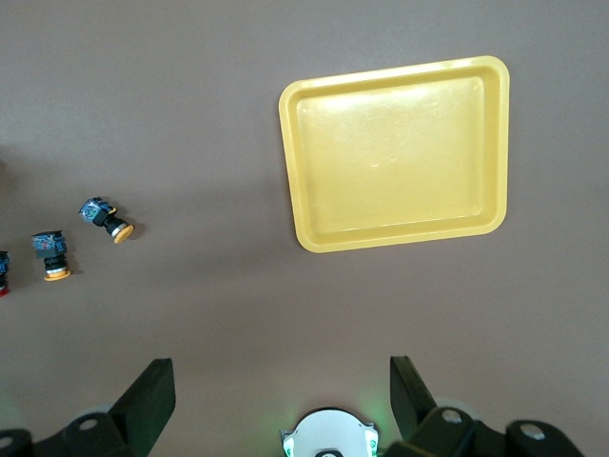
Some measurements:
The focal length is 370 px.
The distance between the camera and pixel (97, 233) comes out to 622 mm.
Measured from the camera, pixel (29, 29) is 535 mm away.
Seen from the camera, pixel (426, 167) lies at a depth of 582 mm.
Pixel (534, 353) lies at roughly 673 mm from the camera.
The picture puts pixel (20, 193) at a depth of 604 mm.
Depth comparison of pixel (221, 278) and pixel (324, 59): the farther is pixel (221, 278).
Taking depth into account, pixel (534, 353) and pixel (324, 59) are 635 mm apart.
